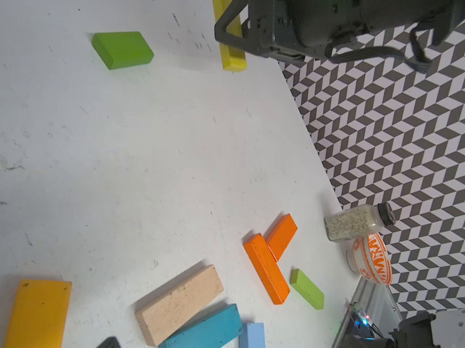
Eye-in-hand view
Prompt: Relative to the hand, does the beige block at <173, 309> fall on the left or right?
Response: Left!

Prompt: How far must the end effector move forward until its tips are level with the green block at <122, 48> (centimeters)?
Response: Estimated 24.6 centimeters.

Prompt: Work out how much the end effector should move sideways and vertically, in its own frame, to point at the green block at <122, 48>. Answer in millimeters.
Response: It's 103 millimeters to the left and 107 millimeters up in the gripper's frame.

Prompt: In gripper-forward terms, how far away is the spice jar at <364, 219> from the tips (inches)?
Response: Roughly 12.9 inches.

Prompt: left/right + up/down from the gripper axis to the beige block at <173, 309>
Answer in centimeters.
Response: In the end effector's frame, pointing the fingers straight at the beige block at <173, 309> calls for a shift of 4.0 centimeters to the left and 9.5 centimeters down.

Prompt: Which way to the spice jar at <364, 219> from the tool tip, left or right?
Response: Right, that's it.

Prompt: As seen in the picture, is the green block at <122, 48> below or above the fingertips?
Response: The green block at <122, 48> appears above the fingertips in the picture.

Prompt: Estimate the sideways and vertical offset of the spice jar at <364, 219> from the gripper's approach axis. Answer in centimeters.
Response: The alignment correction needed for the spice jar at <364, 219> in the gripper's own frame is 26.8 centimeters to the right and 14.3 centimeters down.

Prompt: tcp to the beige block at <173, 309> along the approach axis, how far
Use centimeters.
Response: Still 9.6 centimeters.

